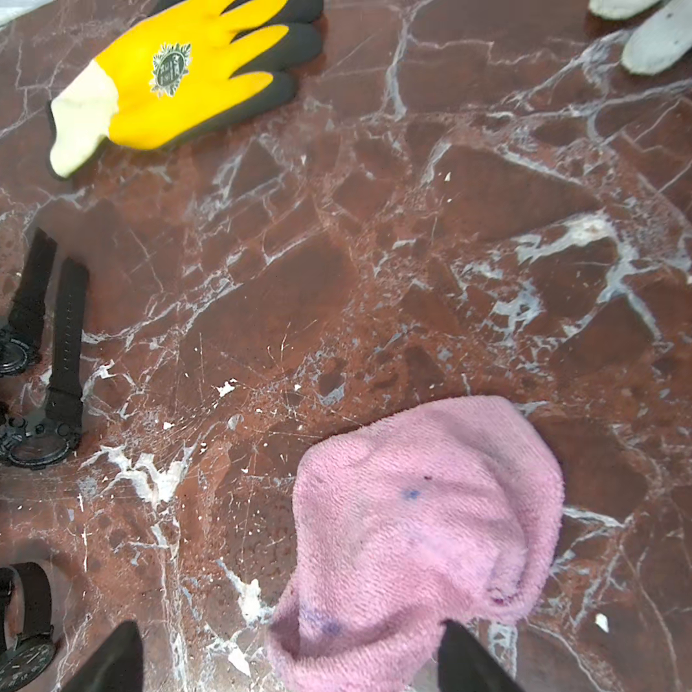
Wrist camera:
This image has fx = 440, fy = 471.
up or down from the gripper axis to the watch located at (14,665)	Down.
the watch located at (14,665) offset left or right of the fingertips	Left by 176 mm.
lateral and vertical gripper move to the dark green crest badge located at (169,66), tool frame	Left by 96 mm / up by 148 mm.
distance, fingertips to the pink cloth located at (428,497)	140 mm.
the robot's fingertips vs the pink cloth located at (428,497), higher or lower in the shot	Lower.
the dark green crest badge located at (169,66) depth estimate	344 mm.
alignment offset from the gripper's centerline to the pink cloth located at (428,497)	Right by 69 mm / down by 53 mm.
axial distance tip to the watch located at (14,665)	113 mm.
